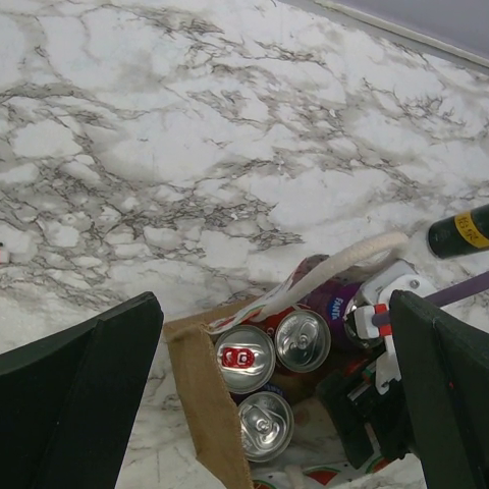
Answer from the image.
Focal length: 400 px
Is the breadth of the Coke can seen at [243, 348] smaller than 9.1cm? Yes.
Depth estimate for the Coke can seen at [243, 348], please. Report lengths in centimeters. 30.6cm.
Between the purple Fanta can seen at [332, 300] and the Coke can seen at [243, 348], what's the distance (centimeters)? 9.9cm.
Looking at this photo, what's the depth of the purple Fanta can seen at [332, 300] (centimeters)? 36.5cm.
